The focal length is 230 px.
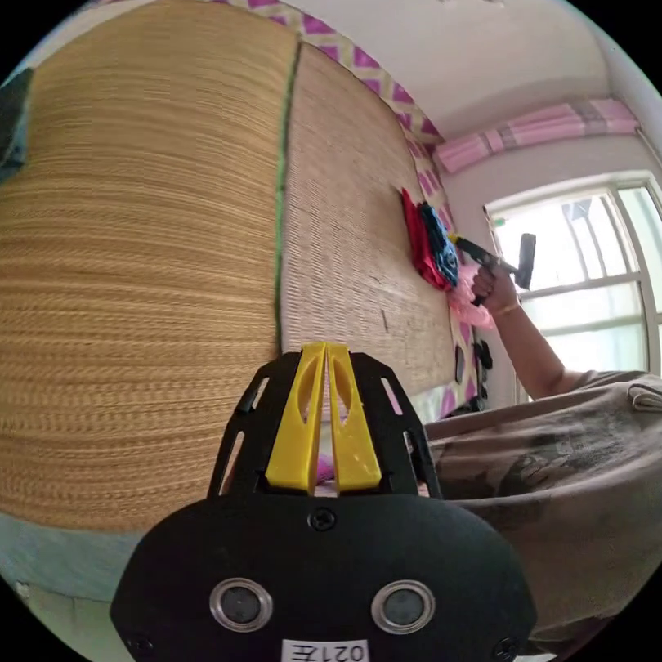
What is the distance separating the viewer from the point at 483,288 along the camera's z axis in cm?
43.2

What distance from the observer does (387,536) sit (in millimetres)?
39

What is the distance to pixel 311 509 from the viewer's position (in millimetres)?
46

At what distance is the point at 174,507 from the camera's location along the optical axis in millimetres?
153

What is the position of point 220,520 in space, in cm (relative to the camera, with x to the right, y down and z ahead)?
(-2.8, 4.7, 4.1)

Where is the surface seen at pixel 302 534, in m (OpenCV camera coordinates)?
(-0.007, 0.047, 0.040)

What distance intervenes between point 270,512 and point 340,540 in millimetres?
18

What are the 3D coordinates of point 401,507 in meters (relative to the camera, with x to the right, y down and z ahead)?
(0.018, 0.044, 0.045)

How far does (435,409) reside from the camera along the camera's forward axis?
0.639 meters

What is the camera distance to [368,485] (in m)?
0.058

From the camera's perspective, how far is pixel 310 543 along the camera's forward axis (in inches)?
1.51

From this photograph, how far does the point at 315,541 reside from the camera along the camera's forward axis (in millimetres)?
39

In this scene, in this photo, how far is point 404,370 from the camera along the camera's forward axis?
52.1cm

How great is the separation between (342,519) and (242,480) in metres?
0.033
